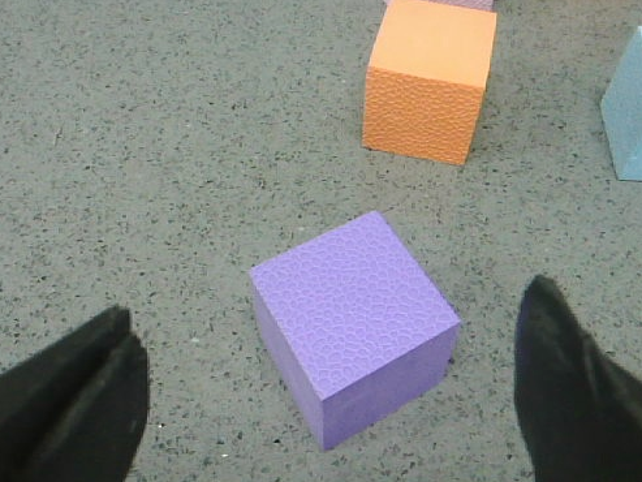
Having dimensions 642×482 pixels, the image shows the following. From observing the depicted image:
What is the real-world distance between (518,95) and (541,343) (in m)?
0.316

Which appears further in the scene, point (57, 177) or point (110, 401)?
point (57, 177)

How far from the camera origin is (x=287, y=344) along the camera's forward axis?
0.771 ft

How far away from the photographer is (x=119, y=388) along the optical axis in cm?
9.7

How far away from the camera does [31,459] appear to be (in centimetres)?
7.8

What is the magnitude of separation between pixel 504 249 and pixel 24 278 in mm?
236

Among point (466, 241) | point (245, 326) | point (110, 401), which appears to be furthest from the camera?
point (466, 241)

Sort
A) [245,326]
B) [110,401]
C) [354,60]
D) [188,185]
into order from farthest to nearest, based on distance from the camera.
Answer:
1. [354,60]
2. [188,185]
3. [245,326]
4. [110,401]

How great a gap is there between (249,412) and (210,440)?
1.9 centimetres

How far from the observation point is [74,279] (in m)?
0.317

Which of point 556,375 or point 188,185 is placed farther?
point 188,185

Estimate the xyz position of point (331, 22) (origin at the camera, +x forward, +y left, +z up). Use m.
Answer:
(0.429, -0.007, 0.147)

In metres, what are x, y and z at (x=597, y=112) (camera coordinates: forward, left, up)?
(0.379, -0.165, 0.077)

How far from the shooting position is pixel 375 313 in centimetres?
23.8

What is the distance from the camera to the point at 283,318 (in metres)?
0.237

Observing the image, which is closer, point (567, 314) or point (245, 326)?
point (567, 314)

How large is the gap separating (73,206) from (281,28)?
0.595 feet

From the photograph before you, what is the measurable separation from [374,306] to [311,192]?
12.0cm

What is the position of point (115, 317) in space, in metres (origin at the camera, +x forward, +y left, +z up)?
(0.099, 0.031, -0.011)

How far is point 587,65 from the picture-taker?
402 millimetres

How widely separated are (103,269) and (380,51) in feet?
0.572

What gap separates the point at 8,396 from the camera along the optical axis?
7.8cm

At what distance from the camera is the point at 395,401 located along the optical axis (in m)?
0.268
